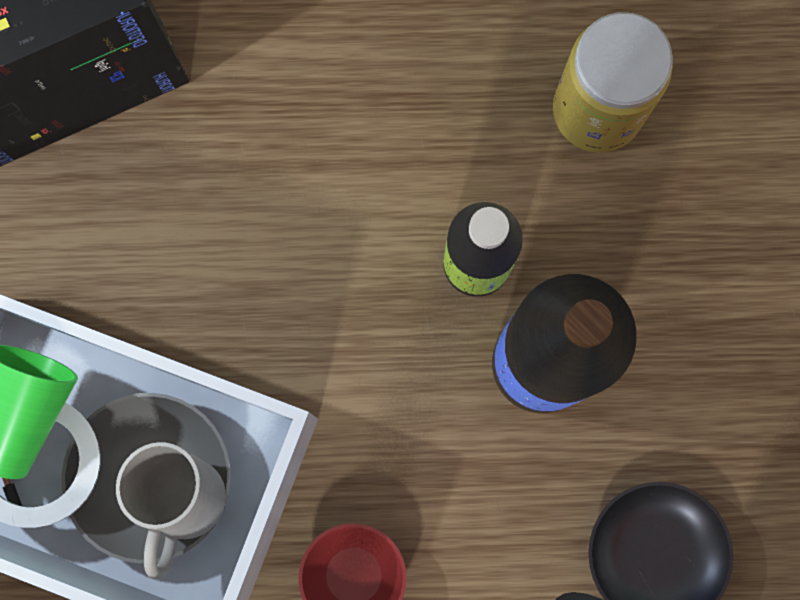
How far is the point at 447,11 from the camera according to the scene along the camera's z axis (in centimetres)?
122.7

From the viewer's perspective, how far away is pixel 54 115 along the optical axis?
1150mm

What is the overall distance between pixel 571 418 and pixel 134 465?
377 millimetres

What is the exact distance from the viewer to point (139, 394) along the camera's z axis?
3.734 ft

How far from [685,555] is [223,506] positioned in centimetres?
39.7

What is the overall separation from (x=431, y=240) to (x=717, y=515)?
34.3 centimetres

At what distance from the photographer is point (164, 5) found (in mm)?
1229

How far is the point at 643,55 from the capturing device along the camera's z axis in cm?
106.6

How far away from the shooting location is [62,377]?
1091 mm

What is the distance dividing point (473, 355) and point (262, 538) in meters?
0.25

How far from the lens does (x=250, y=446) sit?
3.847 ft

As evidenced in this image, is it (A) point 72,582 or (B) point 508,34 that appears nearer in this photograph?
(A) point 72,582

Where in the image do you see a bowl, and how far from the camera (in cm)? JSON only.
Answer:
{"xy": [352, 566], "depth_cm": 115.8}

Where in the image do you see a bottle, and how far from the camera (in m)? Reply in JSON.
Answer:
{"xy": [564, 344], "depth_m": 0.903}

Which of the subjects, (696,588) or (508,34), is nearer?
(696,588)

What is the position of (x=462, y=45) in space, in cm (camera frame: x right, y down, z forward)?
(5.7, -23.1, 122.3)

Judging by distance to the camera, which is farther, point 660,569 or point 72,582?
point 660,569

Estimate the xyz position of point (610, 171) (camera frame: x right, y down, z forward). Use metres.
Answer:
(0.189, -0.115, 1.207)

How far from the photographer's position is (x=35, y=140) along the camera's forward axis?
46.69 inches
